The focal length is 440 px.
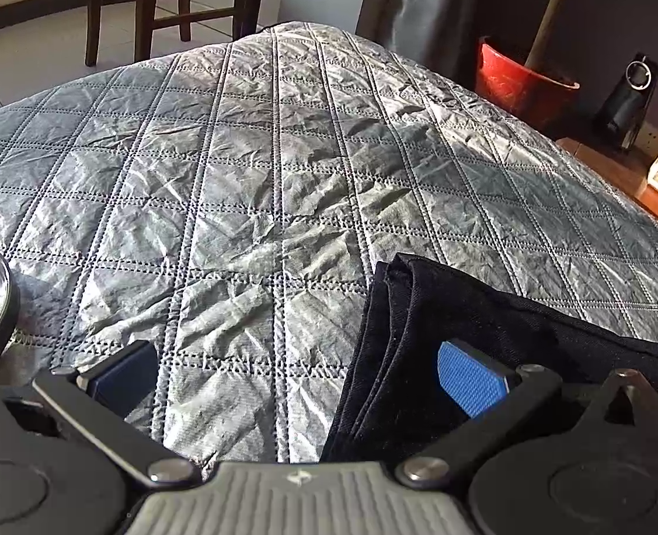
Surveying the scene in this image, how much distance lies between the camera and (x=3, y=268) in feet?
0.56

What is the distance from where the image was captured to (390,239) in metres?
0.26

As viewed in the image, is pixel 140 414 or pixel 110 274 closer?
pixel 140 414

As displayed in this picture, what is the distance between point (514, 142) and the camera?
38.1cm

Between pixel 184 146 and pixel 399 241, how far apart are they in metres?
0.16

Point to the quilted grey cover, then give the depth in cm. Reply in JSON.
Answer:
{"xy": [242, 172], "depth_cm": 27.4}

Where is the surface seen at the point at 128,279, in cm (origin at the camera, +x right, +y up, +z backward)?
(-9.9, -0.7, -19.9)

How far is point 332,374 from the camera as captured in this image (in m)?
0.19

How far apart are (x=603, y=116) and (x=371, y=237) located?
0.96 meters

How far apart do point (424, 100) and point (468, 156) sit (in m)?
0.09

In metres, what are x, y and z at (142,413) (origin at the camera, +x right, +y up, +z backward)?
(-0.074, -0.060, -0.157)

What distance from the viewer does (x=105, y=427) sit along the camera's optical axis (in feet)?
0.23

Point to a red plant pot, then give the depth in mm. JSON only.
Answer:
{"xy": [517, 84], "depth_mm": 781}

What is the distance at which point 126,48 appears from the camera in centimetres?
126.4

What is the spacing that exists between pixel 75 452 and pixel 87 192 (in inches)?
8.56

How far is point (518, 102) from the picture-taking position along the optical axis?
80.6cm

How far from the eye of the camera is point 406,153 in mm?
334

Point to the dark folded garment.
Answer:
[505,330]

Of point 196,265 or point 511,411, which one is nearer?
point 511,411

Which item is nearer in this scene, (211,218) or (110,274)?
(110,274)
